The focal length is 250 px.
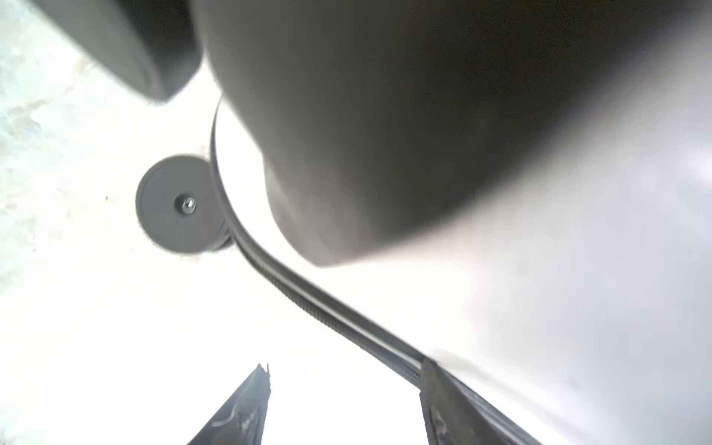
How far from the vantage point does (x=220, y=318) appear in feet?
0.603

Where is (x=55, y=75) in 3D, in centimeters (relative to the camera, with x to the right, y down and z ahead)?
(-20.0, -10.5, 17.3)

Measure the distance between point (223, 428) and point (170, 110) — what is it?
0.215 m

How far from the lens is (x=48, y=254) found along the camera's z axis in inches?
6.24

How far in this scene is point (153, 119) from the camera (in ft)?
0.617

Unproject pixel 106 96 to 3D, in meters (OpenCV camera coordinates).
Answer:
(-0.172, -0.095, 0.181)

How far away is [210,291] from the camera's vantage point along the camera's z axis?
0.604 feet

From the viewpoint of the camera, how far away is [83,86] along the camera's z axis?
0.581 feet

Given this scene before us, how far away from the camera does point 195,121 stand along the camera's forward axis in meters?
0.197

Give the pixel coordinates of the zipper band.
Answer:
(327, 308)

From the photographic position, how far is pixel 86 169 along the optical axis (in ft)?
0.560

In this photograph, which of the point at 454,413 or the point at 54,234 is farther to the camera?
the point at 54,234

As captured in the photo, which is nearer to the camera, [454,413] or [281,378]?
[454,413]

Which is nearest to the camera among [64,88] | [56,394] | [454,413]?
[454,413]

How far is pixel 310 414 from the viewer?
19.4 centimetres

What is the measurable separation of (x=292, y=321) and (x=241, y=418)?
132 millimetres

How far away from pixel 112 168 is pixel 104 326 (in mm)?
101

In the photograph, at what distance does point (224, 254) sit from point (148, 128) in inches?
4.11
